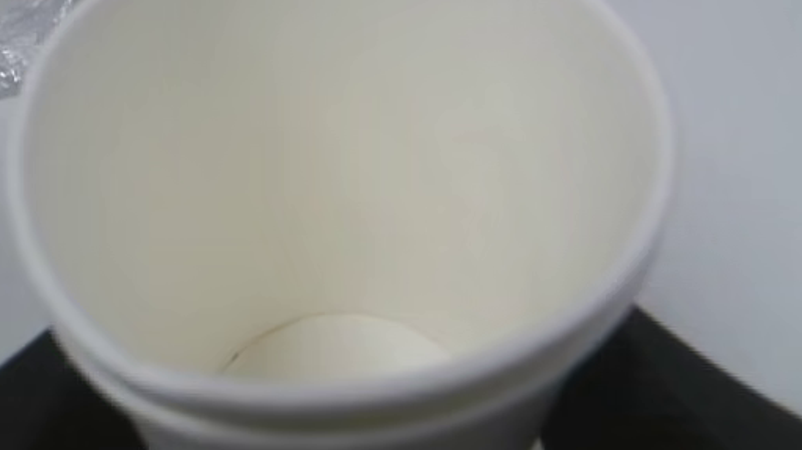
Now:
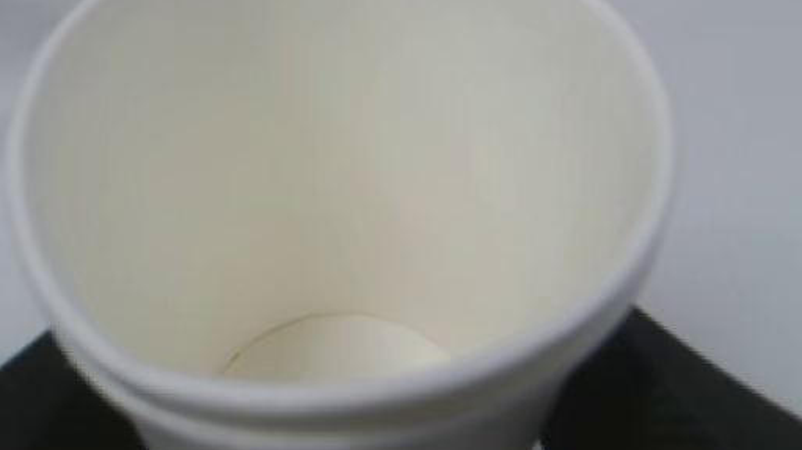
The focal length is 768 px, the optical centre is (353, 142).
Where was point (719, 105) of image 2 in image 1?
out of view
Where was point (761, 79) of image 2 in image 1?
out of view
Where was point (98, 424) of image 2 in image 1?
on the gripper
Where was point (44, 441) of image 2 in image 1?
on the gripper
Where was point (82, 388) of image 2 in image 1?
on the gripper
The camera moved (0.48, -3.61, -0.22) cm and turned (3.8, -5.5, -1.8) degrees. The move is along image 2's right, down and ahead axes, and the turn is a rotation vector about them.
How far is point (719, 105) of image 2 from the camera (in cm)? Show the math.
Same point in image 1: out of view, so can't triangulate
Estimated depth ≈ 29.6 cm
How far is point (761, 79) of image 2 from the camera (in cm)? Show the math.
Same point in image 1: out of view, so can't triangulate
Estimated depth ≈ 30.9 cm
